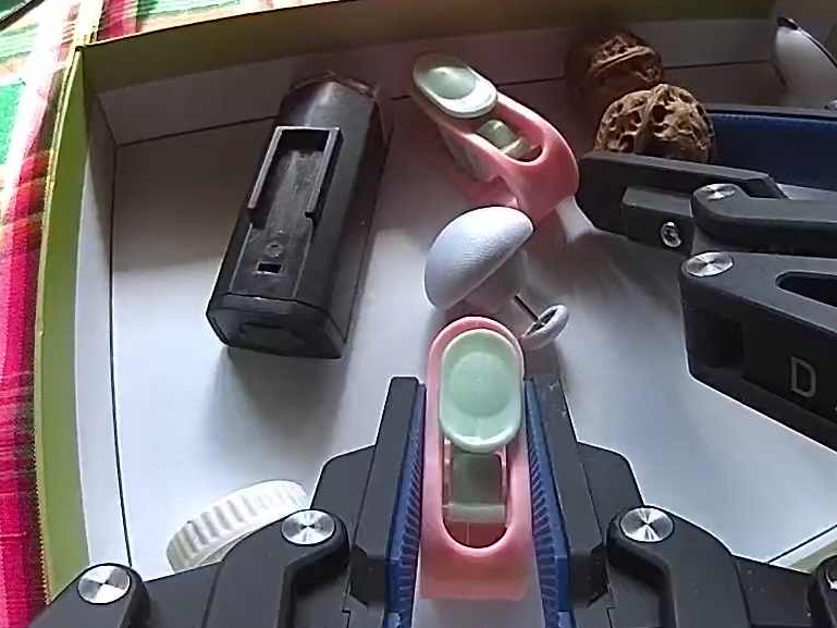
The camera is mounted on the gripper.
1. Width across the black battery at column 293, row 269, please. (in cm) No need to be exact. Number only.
3
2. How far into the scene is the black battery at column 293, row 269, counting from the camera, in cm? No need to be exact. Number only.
12
